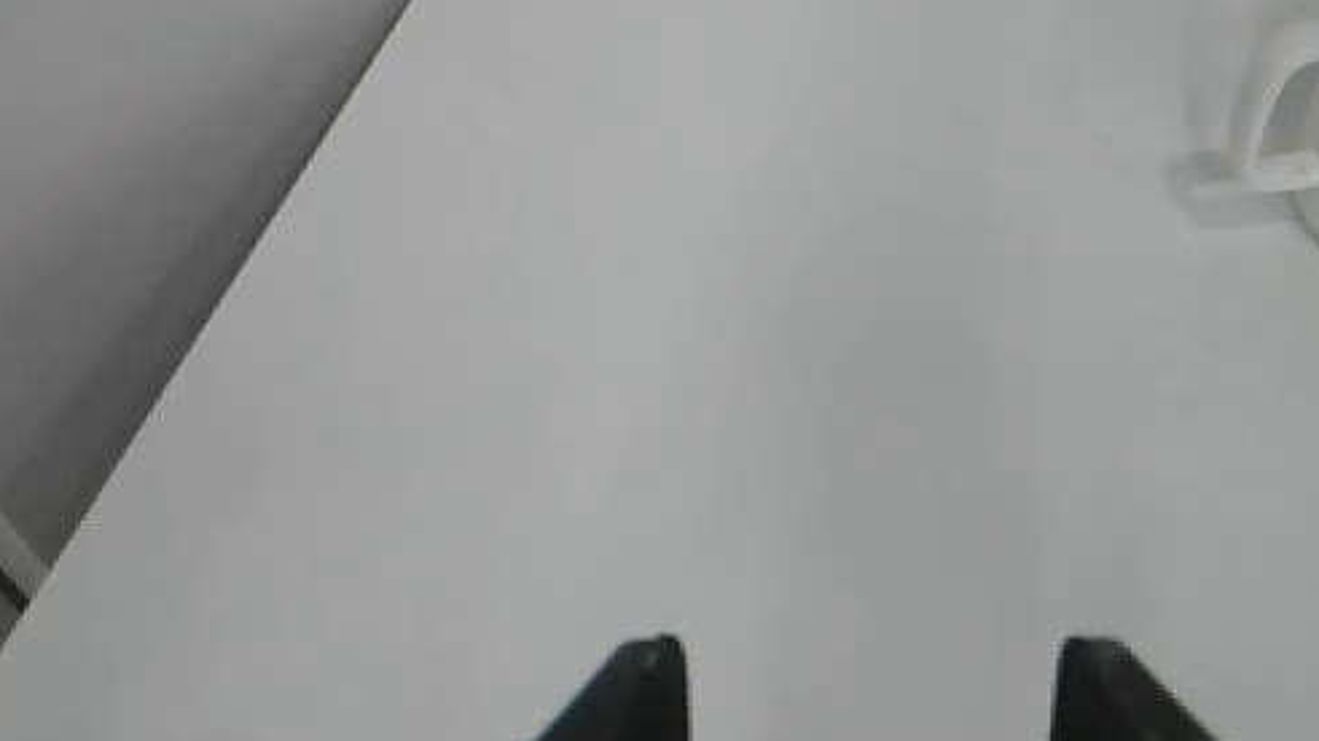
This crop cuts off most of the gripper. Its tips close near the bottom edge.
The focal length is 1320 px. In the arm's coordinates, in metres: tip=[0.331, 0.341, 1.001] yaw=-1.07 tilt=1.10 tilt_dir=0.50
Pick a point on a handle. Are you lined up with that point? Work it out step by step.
Handle: pixel (1301, 44)
Where the gripper would land if lowered vertically: below the picture
Gap right in the picture ≈ 0.129 m
Gap up in the picture ≈ 0.270 m
Picture right, in the arm's axes = (cos(yaw), sin(yaw)) = (cos(-1.07), sin(-1.07)) = (0.480, -0.877)
Picture up, in the arm's axes = (-sin(yaw), cos(yaw)) = (0.877, 0.480)
Move = gap right × picture right + gap up × picture up = 0.129 × (0.480, -0.877) + 0.270 × (0.877, 0.480) = (0.299, 0.016) m
New position = tip + move = (0.331, 0.341) + (0.299, 0.016) = (0.630, 0.357) m
Length of the move = √(0.299² + 0.016²) = 0.299 m
Lined up (within 0.02 m)? 0.299 ≥ 0.02, so no
